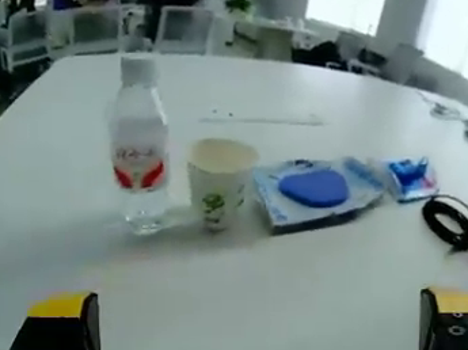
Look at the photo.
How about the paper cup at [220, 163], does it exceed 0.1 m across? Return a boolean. false
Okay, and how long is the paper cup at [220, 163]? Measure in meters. 0.093
